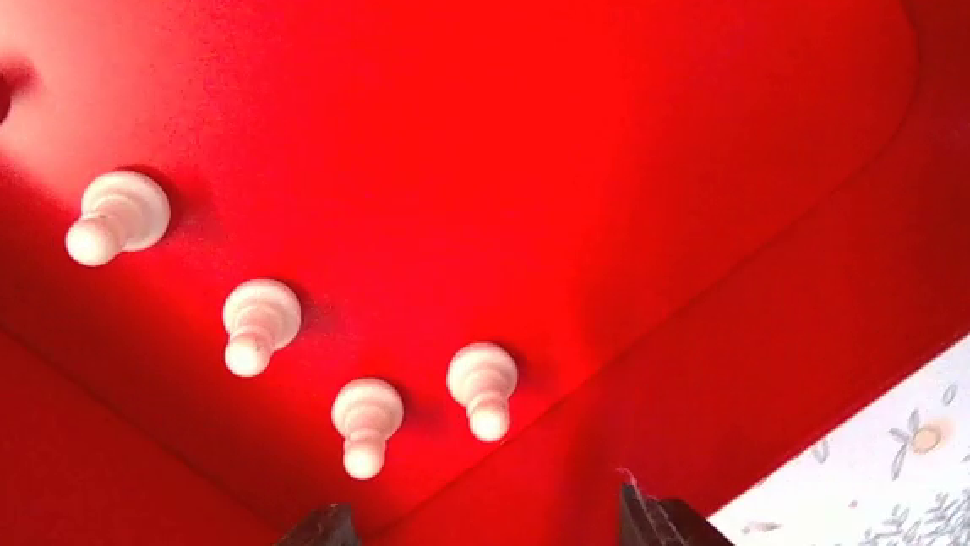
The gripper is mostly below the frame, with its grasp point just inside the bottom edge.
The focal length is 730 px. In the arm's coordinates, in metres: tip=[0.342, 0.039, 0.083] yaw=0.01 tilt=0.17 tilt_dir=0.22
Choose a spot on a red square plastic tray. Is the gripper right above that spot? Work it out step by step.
Red square plastic tray: at (818, 76)
Going straight down, the gripper lands at: (454, 311)
Error right in the image ≈ 0.077 m
Error up in the image ≈ 0.047 m
Image right, in the arm's axes = (cos(yaw), sin(yaw)) = (cos(0.01), sin(0.01)) = (1.000, 0.010)
Image up, in the arm's axes = (-sin(yaw), cos(yaw)) = (-0.010, 1.000)
Move = error right · image right + error up · image up = 0.077 · (1.000, 0.010) + 0.047 · (-0.010, 1.000) = (0.077, 0.048) m
New position = tip + move = (0.342, 0.039) + (0.077, 0.048) = (0.419, 0.087) m
Distance to move = √(0.077² + 0.048²) = 0.091 m
Lined up (within 0.02 m)? 0.091 ≥ 0.02, so no
